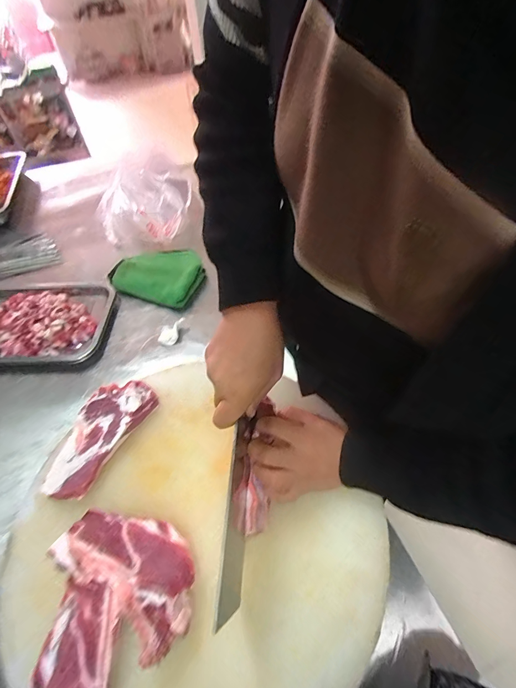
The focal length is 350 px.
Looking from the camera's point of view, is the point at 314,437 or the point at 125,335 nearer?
the point at 314,437

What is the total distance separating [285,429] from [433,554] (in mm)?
1155

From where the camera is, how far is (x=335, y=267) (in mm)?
276

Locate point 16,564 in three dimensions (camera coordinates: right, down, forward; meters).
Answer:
(-0.289, 0.263, 0.412)

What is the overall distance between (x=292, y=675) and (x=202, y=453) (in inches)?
9.82

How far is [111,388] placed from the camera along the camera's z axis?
1.728 feet

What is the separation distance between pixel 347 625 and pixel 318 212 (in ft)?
1.318

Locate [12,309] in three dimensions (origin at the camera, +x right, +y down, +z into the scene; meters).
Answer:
(-0.483, -0.067, 0.678)

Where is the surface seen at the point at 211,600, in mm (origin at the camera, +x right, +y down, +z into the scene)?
(-50, 277, 372)

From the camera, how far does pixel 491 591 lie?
3.497 ft

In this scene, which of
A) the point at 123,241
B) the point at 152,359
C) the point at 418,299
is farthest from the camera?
the point at 123,241

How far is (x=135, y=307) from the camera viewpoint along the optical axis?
0.718 meters

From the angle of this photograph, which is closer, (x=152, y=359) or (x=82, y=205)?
(x=152, y=359)

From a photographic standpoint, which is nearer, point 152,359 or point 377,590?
point 377,590

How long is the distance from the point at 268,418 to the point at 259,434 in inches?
1.25

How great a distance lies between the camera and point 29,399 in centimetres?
60.3

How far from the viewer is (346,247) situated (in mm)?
260

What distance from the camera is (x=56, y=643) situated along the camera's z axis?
34.2cm

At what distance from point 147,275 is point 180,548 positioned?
0.517m

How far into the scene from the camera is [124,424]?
19.02 inches

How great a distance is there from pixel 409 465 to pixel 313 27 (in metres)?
0.387

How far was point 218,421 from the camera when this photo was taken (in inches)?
14.06

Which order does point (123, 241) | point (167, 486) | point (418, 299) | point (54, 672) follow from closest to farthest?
point (418, 299), point (54, 672), point (167, 486), point (123, 241)
